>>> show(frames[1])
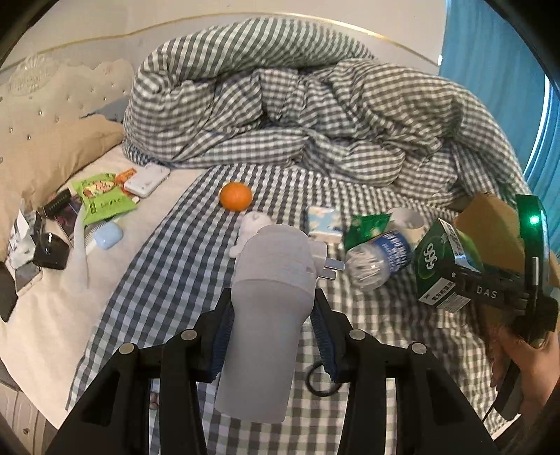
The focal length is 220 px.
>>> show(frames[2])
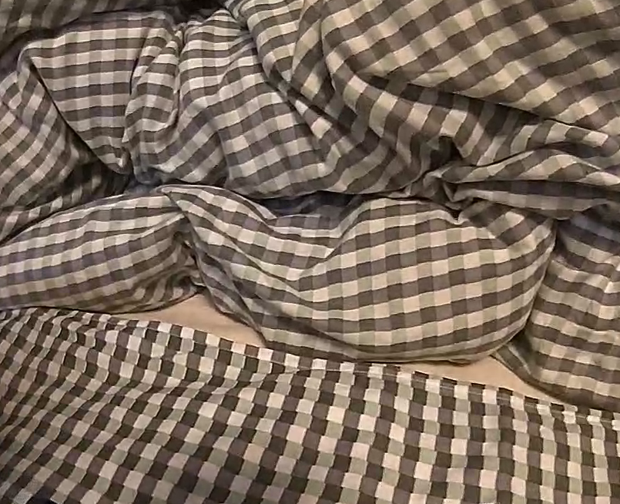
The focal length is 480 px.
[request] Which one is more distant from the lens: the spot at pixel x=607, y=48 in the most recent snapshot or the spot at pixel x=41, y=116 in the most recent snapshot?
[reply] spot at pixel x=41, y=116 in the most recent snapshot
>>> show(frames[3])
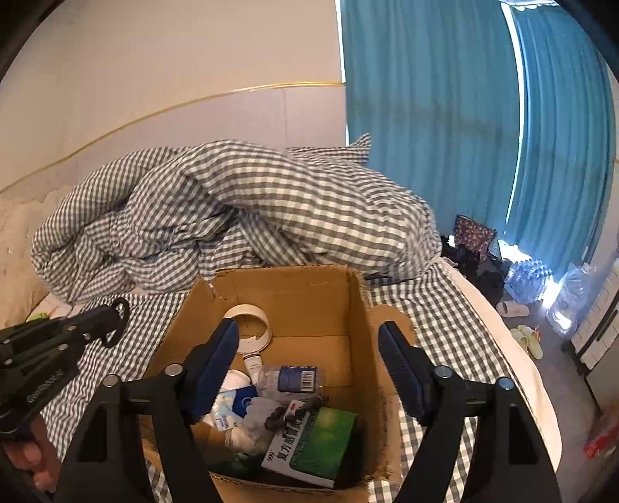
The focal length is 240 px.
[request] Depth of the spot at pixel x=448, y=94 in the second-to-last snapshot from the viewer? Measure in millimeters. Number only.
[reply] 251
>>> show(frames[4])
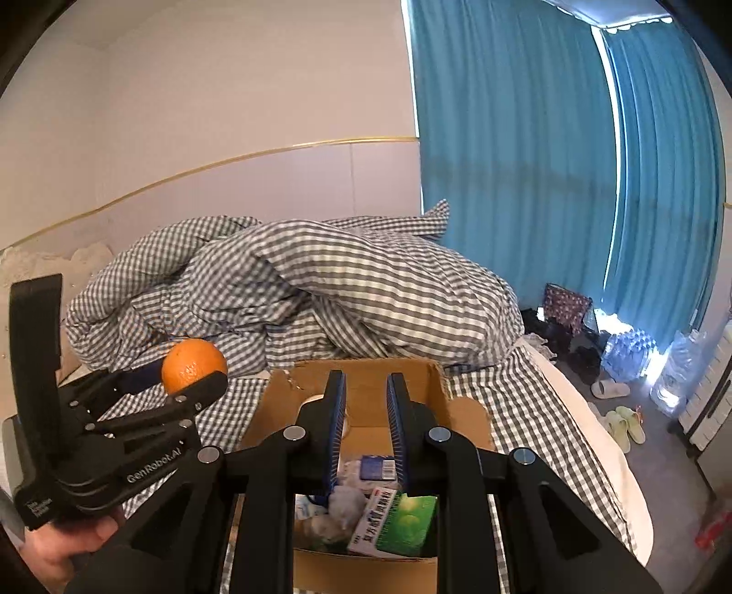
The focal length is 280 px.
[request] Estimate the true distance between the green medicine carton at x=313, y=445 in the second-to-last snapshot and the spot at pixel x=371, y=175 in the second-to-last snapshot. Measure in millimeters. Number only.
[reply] 465
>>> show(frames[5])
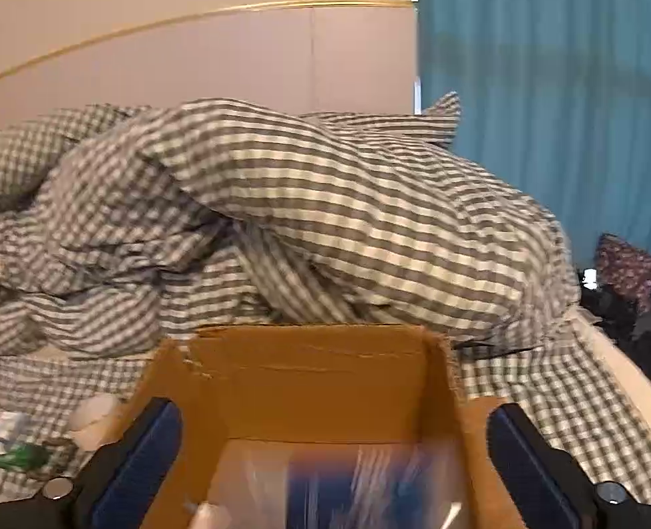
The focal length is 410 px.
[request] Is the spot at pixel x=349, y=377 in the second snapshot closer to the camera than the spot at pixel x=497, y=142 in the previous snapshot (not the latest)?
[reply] yes
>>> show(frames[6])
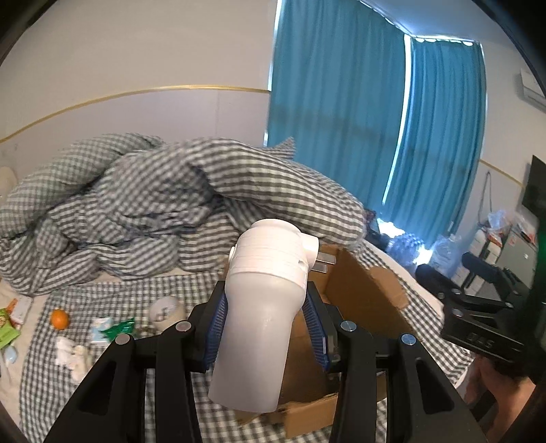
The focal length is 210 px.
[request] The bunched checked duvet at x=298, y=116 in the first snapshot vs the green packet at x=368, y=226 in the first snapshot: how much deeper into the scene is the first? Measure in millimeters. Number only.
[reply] 133
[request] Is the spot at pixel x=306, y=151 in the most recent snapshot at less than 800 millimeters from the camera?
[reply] no
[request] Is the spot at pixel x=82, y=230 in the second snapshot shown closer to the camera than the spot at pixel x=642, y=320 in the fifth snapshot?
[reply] yes
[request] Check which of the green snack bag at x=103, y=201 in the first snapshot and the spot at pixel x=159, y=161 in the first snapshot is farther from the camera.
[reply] spot at pixel x=159, y=161 in the first snapshot
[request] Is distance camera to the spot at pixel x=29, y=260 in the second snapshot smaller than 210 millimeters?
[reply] no
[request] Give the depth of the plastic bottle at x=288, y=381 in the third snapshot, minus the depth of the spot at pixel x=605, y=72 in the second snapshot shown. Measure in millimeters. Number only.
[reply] 68
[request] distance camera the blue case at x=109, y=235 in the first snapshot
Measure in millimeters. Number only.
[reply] 275
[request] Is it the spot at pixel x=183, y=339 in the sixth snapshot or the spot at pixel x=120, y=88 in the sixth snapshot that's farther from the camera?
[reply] spot at pixel x=120, y=88 in the sixth snapshot
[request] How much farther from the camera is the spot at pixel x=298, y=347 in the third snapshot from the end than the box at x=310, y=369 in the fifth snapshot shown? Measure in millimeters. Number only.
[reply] 233
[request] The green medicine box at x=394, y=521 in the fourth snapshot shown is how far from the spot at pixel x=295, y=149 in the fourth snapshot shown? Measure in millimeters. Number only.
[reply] 1431
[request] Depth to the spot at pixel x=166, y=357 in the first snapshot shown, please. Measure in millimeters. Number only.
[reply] 61
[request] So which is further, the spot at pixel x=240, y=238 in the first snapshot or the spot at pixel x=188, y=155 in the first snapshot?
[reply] spot at pixel x=188, y=155 in the first snapshot
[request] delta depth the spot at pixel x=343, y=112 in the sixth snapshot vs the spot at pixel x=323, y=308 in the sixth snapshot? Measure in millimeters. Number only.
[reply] 1375
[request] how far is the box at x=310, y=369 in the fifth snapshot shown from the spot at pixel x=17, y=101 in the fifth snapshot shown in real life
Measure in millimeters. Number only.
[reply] 1611
